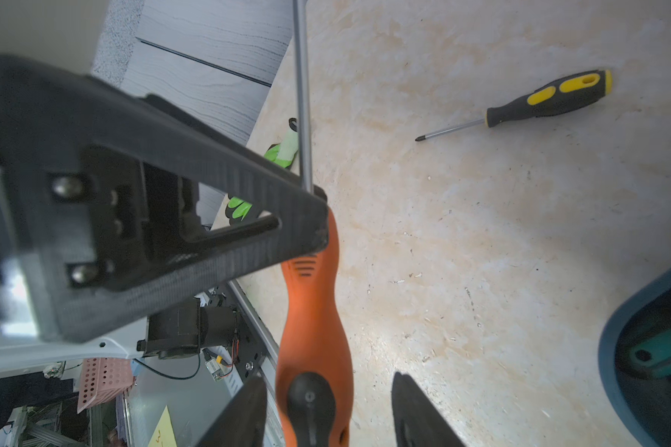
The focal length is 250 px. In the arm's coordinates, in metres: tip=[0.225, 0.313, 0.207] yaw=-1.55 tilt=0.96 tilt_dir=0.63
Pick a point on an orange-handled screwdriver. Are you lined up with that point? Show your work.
Orange-handled screwdriver: pixel (312, 307)
Spot straight below the gripper: (331, 378)
Gap right in the picture: about -0.002 m
Gap up in the picture: about 0.024 m
Picture right, in the arm's axes = (cos(yaw), sin(yaw)) = (cos(-1.55), sin(-1.55)) = (0.021, -1.000)
Picture up, in the arm's axes = (-sin(yaw), cos(yaw)) = (1.000, 0.021)
Move = gap right * picture right + gap up * picture up = -0.002 * (0.021, -1.000) + 0.024 * (1.000, 0.021) = (0.024, 0.003) m
Target = tip + move = (0.225, 0.313) + (0.024, 0.003) = (0.249, 0.316) m
Length of the move = sqrt(0.024^2 + 0.003^2) = 0.024 m
Lined up (within 0.02 m)? 0.024 >= 0.02, so no
